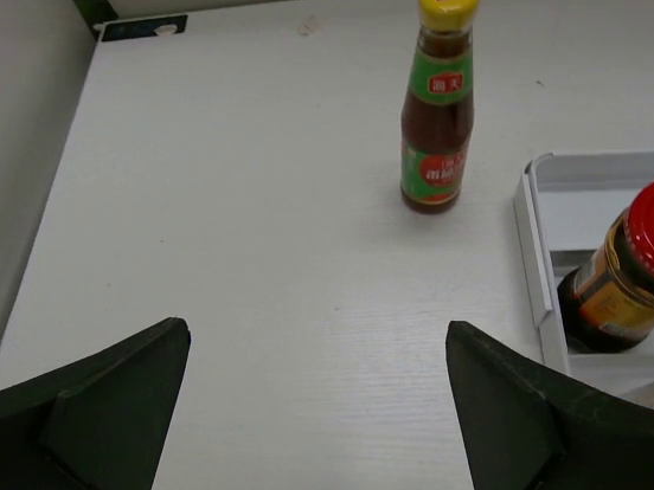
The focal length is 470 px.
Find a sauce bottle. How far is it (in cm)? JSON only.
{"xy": [438, 108], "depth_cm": 30.7}
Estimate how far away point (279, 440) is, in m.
0.35
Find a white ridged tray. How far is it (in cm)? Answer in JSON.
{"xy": [570, 197], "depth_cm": 39.5}
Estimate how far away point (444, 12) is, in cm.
25.2
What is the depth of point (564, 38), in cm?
48.3
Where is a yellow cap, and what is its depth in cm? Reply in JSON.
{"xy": [447, 10], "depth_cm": 25.2}
